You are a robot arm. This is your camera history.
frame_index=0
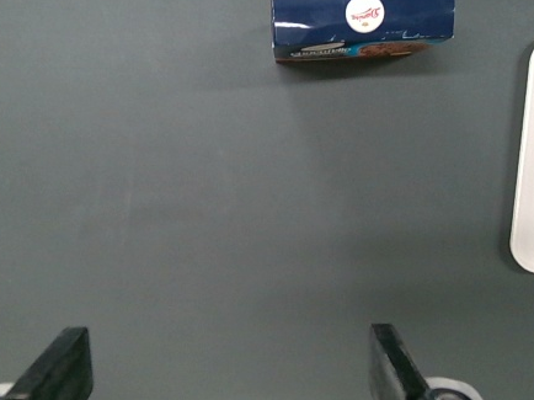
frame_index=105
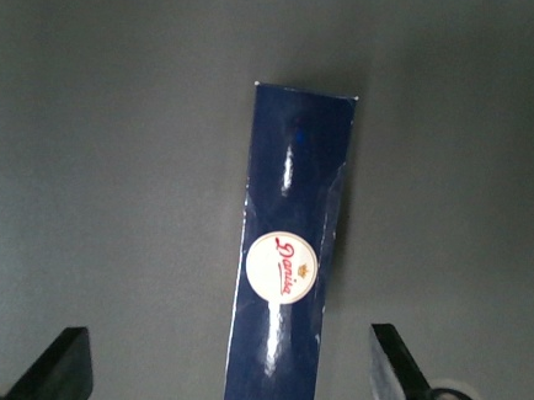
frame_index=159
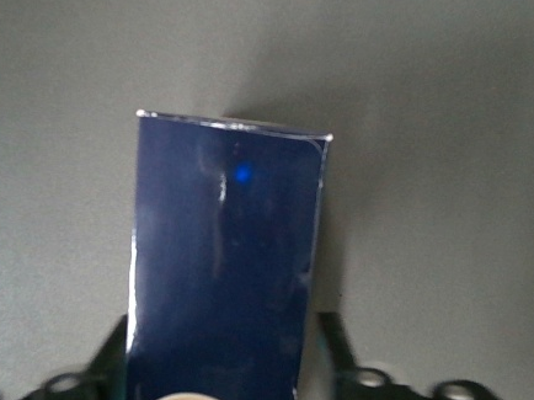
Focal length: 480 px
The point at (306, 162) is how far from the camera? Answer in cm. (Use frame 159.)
The depth is 9.7cm.

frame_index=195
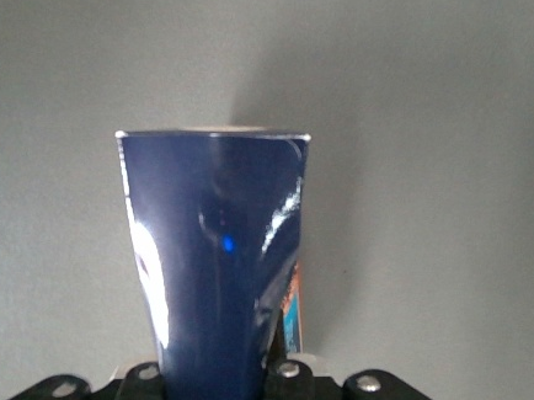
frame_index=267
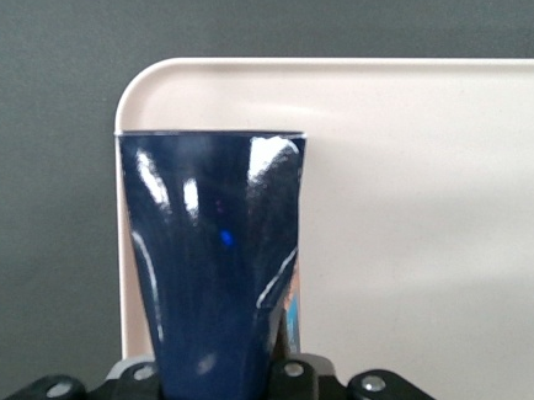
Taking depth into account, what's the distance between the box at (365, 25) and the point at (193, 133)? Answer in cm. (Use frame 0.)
Somewhere around 21.5cm.

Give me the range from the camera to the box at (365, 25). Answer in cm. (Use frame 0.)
Depth: 38.7cm.

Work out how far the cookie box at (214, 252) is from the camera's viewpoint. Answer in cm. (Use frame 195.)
Maybe 9.9cm.

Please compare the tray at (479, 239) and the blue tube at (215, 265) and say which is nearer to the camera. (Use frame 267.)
It's the blue tube.

